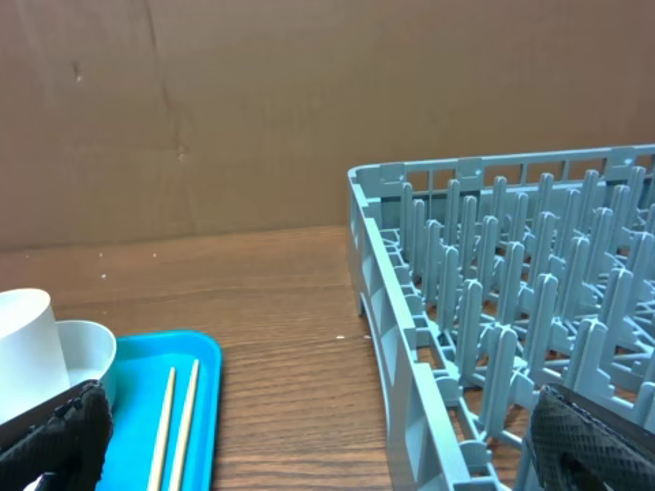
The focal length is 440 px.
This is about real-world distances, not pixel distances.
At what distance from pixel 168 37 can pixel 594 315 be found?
1.766ft

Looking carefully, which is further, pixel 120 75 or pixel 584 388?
pixel 120 75

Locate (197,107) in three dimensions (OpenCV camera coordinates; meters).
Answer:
(-0.166, -0.175, 0.556)

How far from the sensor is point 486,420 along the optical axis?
0.28 m

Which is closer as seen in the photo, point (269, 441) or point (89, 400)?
point (89, 400)

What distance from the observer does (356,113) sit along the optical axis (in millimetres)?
575

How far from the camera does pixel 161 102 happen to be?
549 mm

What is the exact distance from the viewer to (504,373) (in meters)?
0.26

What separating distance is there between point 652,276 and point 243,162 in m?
0.49

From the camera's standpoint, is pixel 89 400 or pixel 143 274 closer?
pixel 89 400

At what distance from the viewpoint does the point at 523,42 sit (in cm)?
55.0

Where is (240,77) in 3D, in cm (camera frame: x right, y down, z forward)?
(-10.8, -20.9, 54.3)

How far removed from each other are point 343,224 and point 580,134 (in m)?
0.35

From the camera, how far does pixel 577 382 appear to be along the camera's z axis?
0.882 ft

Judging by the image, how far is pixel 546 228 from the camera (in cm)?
39.2

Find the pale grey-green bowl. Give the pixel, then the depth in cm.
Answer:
[92,358], 36.5 cm

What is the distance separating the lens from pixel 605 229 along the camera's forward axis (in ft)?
1.41

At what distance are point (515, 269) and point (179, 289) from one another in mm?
354
